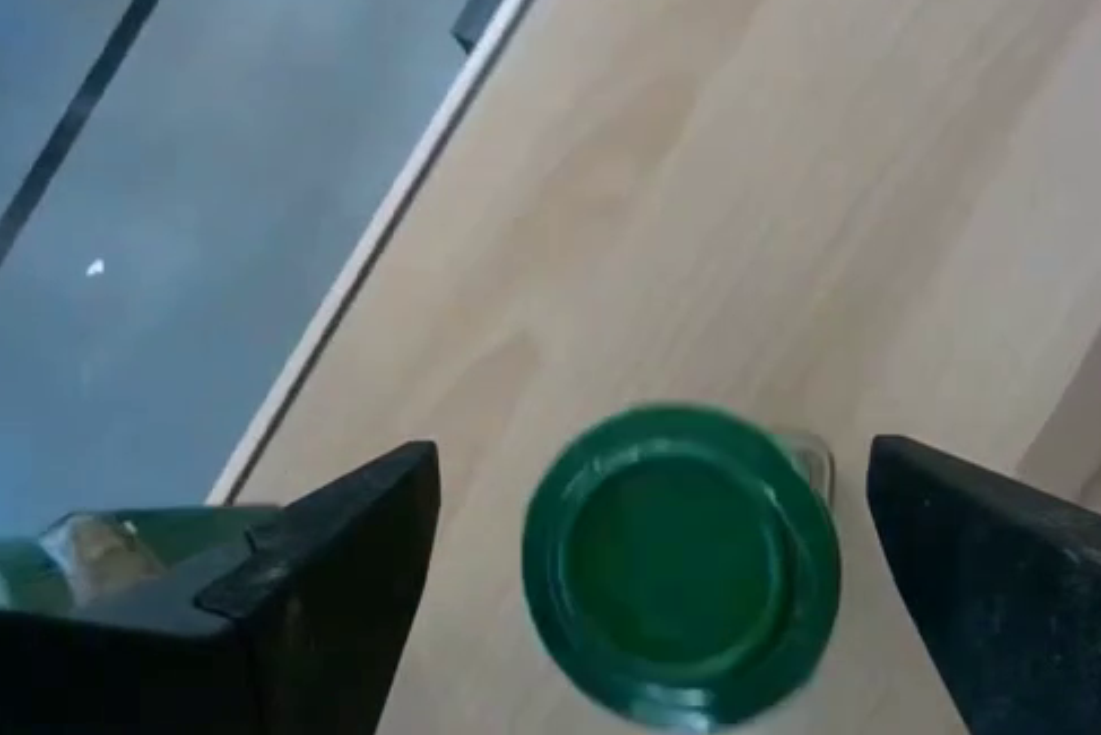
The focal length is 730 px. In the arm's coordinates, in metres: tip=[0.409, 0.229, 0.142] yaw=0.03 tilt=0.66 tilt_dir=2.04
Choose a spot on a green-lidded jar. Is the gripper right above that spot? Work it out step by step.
Green-lidded jar: pixel (681, 561)
Where the gripper would land: (647, 468)
Offset right in the image ≈ 0.007 m
Offset up in the image ≈ -0.012 m
Image right, in the arm's axes = (cos(yaw), sin(yaw)) = (cos(0.03), sin(0.03)) = (1.000, 0.030)
Image up, in the arm's axes = (-sin(yaw), cos(yaw)) = (-0.030, 1.000)
Move = offset right × image right + offset up × image up = 0.007 × (1.000, 0.030) + (-0.012) × (-0.030, 1.000) = (0.007, -0.012) m
New position = tip + move = (0.409, 0.229) + (0.007, -0.012) = (0.416, 0.217) m
Distance to move = √(0.007² + (-0.012)²) = 0.014 m
Lined up (within 0.02 m)? 0.014 < 0.02, so yes
